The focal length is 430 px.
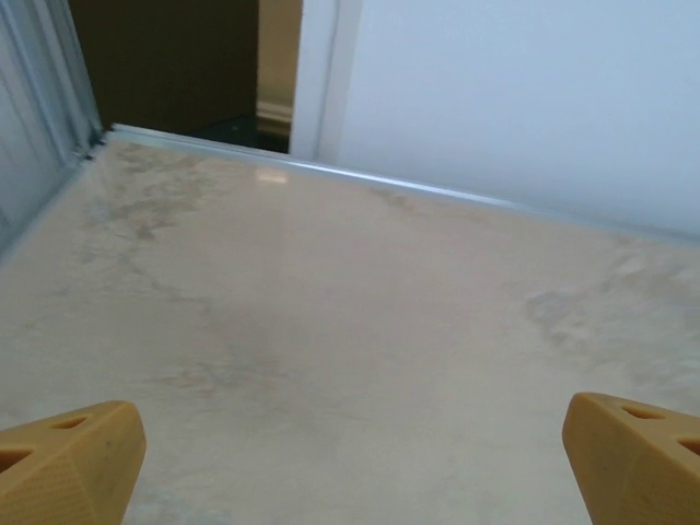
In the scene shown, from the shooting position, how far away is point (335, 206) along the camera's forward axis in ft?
1.493

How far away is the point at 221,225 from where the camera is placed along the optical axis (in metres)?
0.409

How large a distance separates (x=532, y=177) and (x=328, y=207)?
11.39 inches

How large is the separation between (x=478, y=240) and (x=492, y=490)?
25.0 cm

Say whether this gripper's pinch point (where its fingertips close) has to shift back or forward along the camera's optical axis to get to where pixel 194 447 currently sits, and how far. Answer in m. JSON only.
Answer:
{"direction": "forward", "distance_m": 0.178}

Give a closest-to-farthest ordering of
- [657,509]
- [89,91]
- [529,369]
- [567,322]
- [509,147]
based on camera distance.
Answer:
[657,509] → [529,369] → [567,322] → [89,91] → [509,147]

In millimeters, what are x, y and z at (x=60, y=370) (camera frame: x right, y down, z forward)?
(-196, 76, 290)

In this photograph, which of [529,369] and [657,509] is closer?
[657,509]

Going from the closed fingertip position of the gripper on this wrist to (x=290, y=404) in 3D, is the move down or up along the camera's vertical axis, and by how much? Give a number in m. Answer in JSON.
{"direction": "down", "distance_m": 0.068}

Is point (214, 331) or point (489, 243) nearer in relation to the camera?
point (214, 331)

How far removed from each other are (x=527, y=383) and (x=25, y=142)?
1.625 ft

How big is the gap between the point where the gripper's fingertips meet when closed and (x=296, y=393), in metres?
0.226

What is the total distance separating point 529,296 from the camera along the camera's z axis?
0.411m

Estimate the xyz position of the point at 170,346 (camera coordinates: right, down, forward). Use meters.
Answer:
(-0.131, 0.064, 0.316)

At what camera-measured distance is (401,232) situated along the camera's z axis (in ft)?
1.458

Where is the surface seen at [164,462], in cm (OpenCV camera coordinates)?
(-11.3, 12.6, 26.3)

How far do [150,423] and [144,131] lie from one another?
0.350 meters

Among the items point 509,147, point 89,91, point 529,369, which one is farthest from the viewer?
point 509,147

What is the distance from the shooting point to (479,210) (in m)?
0.492

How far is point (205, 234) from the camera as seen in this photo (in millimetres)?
398

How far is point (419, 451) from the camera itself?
0.294 m

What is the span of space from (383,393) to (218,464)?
4.88 inches

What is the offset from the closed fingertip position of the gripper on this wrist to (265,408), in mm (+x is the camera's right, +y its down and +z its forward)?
(-57, 69, 203)

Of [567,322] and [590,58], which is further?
[590,58]

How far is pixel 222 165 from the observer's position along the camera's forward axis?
47.1 centimetres

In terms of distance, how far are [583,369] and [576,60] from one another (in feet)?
1.063

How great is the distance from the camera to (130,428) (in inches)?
3.56
